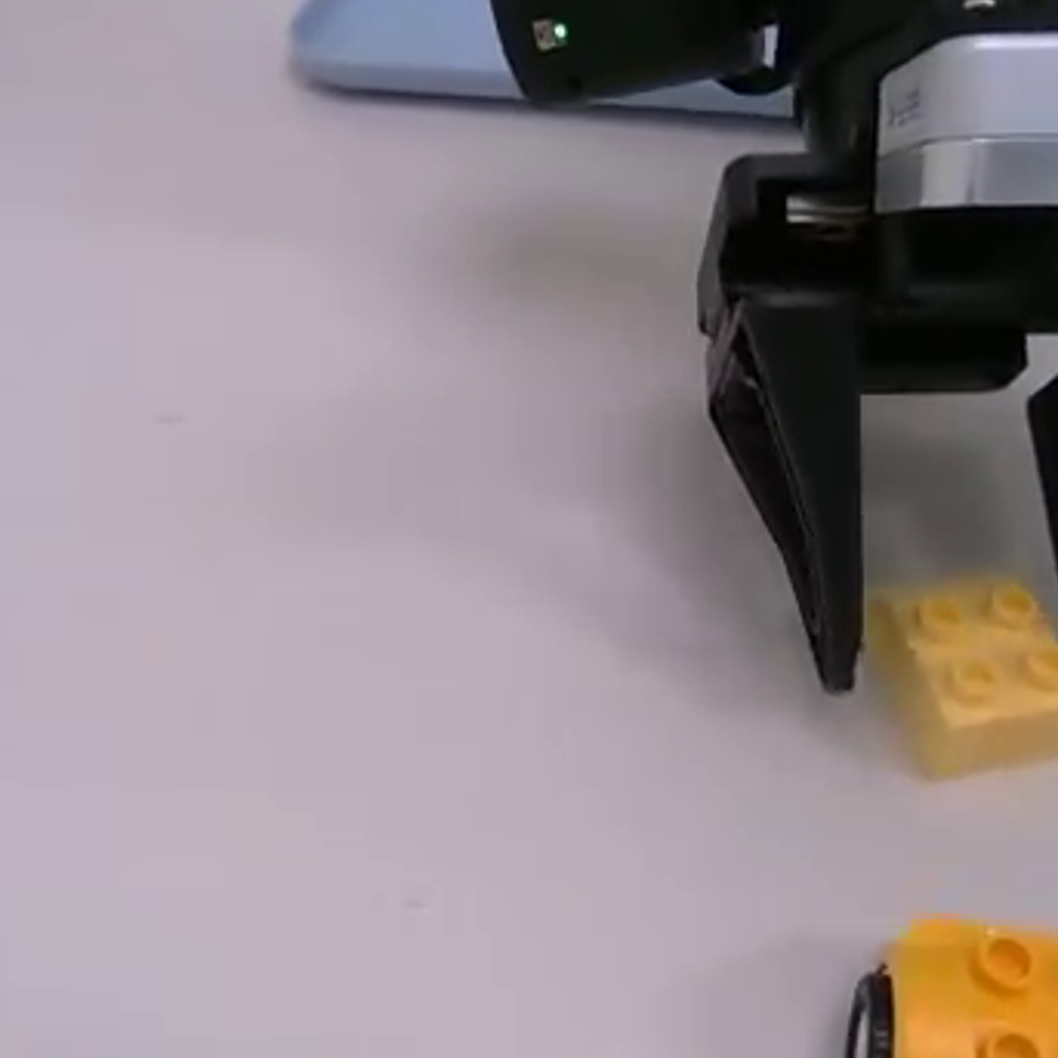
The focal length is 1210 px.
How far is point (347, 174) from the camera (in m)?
0.415
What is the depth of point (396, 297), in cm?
36.4
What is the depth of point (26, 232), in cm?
39.2
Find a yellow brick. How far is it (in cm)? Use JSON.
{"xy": [985, 683], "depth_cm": 23.7}
